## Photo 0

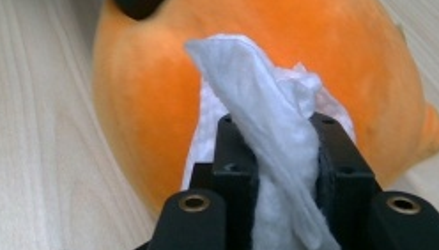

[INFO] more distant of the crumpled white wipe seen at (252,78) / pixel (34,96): Pixel (34,96)
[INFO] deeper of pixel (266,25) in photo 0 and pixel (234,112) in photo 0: Pixel (266,25) in photo 0
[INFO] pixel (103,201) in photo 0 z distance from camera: 17.2 centimeters
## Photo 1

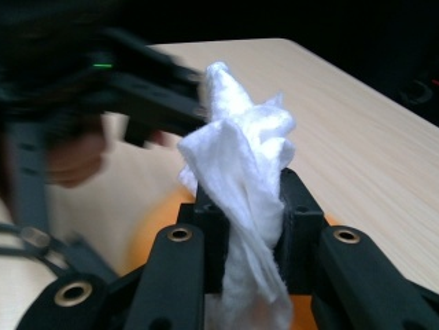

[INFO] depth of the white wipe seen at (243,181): 7.9 centimeters
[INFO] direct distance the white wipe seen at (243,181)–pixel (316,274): 2.8 centimeters
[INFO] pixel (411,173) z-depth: 36.1 centimeters
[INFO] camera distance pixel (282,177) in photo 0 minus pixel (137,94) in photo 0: -3.1 centimeters
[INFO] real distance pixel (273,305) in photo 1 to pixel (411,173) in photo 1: 35.8 centimeters
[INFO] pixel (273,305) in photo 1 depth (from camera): 7.7 centimeters
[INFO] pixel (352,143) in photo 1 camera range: 38.8 centimeters
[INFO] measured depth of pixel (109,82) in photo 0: 12.4 centimeters
